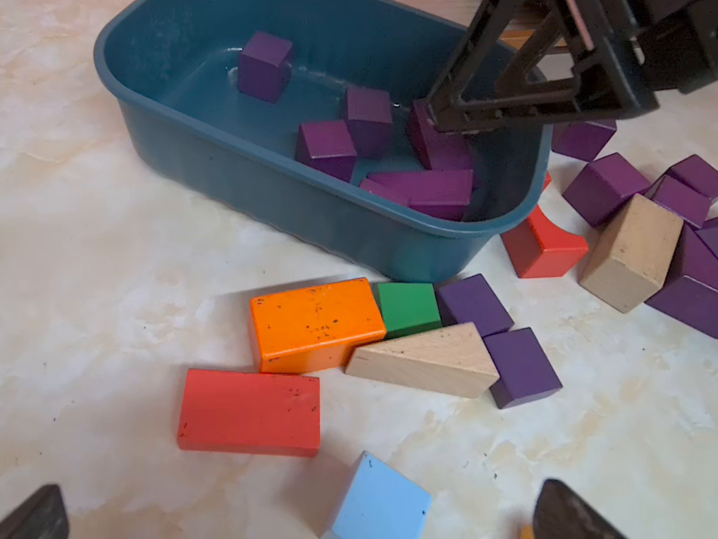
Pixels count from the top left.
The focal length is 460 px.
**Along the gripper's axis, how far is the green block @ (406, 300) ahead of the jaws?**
About 5.4 in, forward only.

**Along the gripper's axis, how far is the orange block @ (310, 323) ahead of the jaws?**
About 4.2 in, forward only.

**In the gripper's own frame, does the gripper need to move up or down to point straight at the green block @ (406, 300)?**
In the gripper's frame, the vertical direction toward the green block @ (406, 300) is down.

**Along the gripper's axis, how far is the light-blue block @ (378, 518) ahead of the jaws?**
About 1.8 in, forward only.

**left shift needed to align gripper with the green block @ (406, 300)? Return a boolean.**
False

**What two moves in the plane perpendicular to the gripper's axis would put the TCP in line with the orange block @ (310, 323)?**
The sideways and vertical offset from the gripper's axis to the orange block @ (310, 323) is 0.3 in right and 1.4 in down.

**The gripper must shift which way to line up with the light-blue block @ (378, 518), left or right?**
I'm going with right.

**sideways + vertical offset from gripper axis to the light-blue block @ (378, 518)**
The gripper should go 1.2 in right and 2.8 in down.

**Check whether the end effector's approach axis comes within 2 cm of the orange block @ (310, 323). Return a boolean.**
False

